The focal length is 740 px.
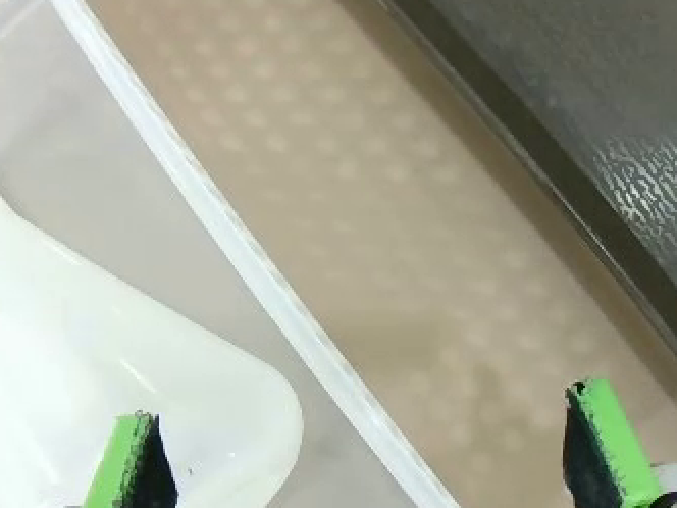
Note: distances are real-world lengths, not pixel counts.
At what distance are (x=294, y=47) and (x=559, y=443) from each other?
165 mm

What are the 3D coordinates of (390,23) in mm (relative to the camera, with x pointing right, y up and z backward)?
(19, 81, -252)

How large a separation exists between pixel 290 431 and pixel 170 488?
0.366ft

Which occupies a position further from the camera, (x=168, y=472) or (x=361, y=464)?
(x=361, y=464)

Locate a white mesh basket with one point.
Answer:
[292,364]

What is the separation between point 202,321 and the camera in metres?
0.257

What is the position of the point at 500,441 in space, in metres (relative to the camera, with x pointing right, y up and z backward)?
(0.054, -0.063, -0.238)

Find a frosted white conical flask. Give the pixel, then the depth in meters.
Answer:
[27,321], 0.247 meters

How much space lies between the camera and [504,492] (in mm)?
237

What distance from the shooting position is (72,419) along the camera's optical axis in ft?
0.798

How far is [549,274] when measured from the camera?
238 mm

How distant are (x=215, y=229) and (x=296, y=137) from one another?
0.272ft

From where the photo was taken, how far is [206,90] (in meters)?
0.262

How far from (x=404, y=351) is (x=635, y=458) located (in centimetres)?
13.7

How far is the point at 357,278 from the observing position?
9.79 inches

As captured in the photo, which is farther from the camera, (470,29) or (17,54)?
(17,54)

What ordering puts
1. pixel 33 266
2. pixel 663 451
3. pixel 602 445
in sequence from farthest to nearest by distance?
pixel 33 266
pixel 663 451
pixel 602 445

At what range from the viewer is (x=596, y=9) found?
0.784 ft

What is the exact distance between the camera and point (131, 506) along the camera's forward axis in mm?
115
